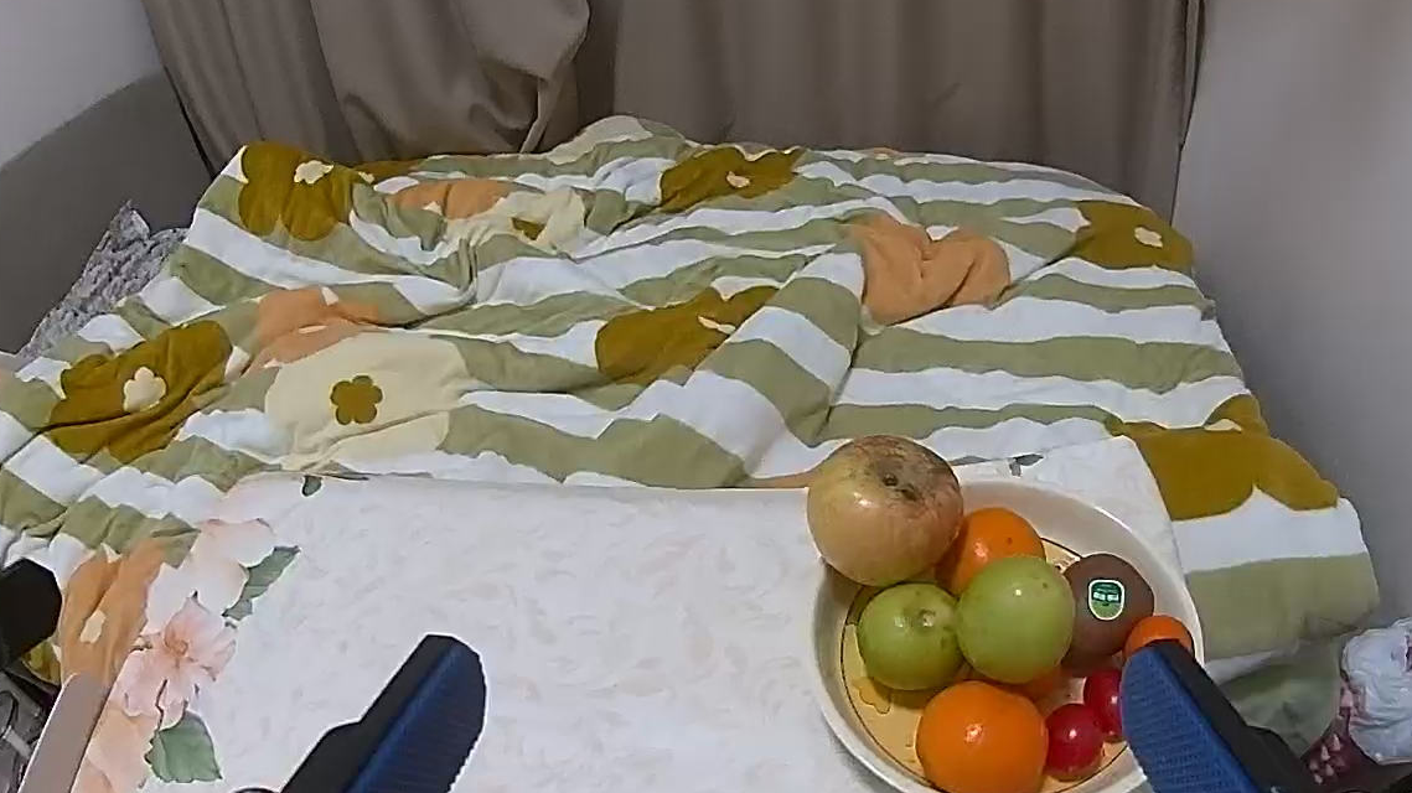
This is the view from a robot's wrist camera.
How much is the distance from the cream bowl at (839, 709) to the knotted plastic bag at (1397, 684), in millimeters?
Approximately 670 millimeters
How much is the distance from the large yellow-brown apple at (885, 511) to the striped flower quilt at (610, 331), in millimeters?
Approximately 597 millimeters
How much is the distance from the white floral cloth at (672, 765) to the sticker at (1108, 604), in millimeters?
Approximately 220 millimeters
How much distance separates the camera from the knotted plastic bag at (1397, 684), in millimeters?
Approximately 576 millimeters
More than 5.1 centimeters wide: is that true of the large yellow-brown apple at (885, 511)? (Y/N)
Y
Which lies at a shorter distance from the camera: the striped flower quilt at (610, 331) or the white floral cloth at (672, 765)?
The white floral cloth
